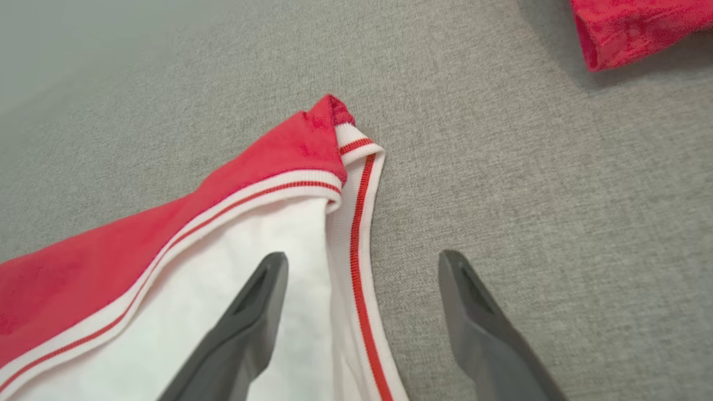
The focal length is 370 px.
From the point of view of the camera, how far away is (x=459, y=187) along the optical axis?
0.443ft

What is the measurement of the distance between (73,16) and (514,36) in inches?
31.59

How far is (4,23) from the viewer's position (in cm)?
65.0

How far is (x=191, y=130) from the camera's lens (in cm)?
21.9

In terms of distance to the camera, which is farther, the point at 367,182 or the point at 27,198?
the point at 27,198

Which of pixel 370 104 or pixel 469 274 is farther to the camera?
pixel 370 104

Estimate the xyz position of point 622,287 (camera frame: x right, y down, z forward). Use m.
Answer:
(0.073, 0.024, 0.101)

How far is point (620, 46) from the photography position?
0.415 ft

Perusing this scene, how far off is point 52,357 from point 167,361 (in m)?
0.048

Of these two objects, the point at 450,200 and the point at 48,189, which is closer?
the point at 450,200

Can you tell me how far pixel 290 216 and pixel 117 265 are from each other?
0.282ft

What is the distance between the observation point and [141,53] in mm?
333

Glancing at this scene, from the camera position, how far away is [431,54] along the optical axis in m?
0.176

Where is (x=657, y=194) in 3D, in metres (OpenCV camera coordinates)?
(0.089, -0.002, 0.109)

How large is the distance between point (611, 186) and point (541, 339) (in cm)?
5.3

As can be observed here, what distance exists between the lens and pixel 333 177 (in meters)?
0.126

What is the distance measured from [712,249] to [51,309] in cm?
23.2

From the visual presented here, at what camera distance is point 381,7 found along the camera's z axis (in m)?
0.215

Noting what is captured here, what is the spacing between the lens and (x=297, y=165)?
12.9 cm

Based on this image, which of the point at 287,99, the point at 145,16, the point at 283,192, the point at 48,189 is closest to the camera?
the point at 283,192

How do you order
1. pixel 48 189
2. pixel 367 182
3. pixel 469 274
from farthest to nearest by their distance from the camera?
pixel 48 189
pixel 367 182
pixel 469 274

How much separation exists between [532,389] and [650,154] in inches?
3.63

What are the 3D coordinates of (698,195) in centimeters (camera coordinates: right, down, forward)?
(9.8, -0.2, 10.4)
